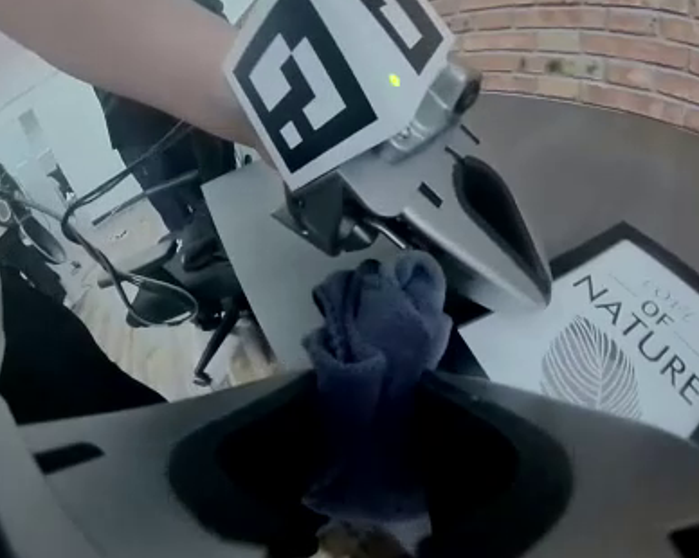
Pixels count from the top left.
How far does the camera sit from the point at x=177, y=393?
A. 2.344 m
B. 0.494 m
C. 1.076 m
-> C. 1.076 m
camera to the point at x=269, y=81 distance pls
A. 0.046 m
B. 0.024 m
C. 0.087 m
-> C. 0.087 m
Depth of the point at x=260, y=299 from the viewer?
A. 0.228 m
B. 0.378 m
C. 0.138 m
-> A. 0.228 m
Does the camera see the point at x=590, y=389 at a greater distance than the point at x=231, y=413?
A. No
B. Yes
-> B. Yes
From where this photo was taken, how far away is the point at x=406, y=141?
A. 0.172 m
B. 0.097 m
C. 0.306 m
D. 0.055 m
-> B. 0.097 m
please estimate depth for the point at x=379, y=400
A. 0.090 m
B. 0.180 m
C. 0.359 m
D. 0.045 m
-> A. 0.090 m
